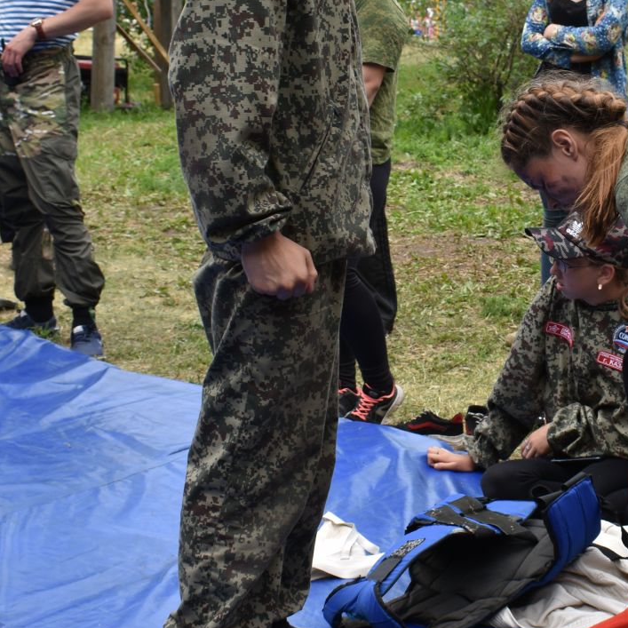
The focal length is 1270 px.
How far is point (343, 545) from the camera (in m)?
3.309
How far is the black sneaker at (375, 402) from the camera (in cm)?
450.4
